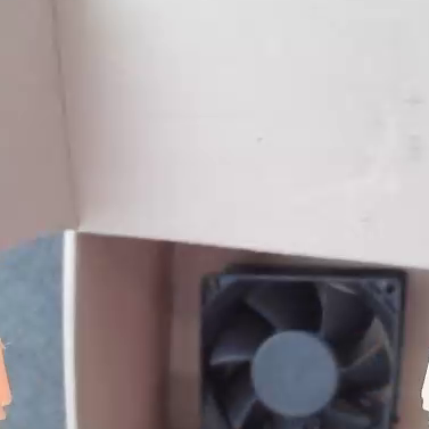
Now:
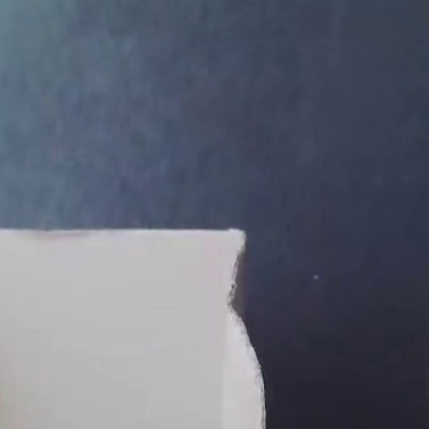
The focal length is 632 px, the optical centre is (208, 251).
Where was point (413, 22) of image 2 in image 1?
out of view
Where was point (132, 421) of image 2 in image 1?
[391, 106]
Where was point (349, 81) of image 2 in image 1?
out of view
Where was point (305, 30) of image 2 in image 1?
out of view
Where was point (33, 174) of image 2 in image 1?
out of view
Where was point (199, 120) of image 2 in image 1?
out of view
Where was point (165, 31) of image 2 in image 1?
out of view
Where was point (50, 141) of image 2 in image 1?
out of view
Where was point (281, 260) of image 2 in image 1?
out of view
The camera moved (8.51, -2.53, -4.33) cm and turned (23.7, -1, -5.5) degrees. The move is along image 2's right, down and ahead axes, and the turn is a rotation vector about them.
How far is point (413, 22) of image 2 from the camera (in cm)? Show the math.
Same point in image 1: out of view, so can't triangulate
Depth ≈ 34.3 cm
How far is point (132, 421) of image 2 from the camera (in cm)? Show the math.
Same point in image 1: (391, 106)
Lens distortion: too large to triangulate
Depth ≈ 21.9 cm
